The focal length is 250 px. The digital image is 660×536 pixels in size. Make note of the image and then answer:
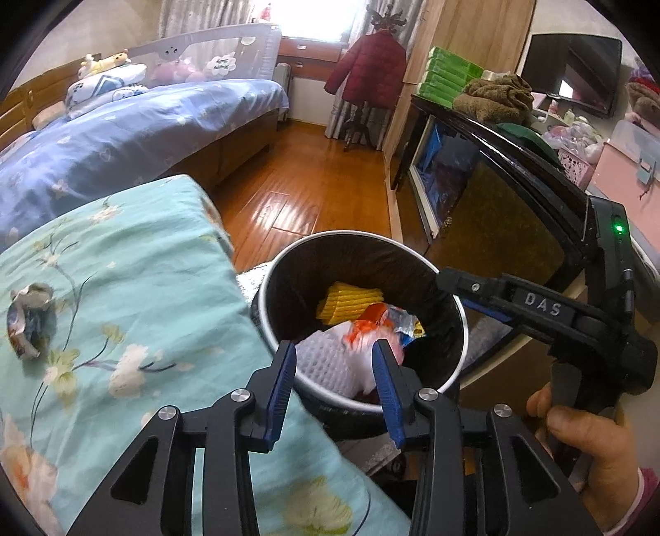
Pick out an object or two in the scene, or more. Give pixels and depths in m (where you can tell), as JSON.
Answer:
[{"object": "orange wrapper", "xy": [363, 330], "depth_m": 0.238}, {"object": "bin", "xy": [445, 330], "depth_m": 0.239}, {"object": "crumpled scrap", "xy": [27, 318]}, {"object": "bedspread", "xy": [136, 289], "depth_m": 0.152}]

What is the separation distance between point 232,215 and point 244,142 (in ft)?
1.42

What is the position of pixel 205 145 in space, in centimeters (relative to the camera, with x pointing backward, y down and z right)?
(-72.1, -48.4, -45.2)

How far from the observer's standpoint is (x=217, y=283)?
17.6 cm

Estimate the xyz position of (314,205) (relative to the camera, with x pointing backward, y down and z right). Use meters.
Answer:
(-1.150, -0.363, -0.090)

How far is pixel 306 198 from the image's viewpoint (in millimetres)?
1178

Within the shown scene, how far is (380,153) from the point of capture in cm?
195.4

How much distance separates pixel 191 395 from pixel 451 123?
32.01 inches

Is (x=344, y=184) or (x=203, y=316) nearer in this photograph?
(x=203, y=316)

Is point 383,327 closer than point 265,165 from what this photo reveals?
Yes

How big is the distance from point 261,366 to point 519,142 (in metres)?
0.72

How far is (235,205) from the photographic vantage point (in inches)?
40.03

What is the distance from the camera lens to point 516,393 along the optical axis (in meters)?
0.26

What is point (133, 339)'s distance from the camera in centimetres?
12.7

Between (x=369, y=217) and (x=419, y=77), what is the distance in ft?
2.98

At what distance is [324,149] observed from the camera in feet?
5.68

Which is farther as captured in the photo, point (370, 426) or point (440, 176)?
point (440, 176)

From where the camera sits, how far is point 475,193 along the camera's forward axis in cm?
41.6
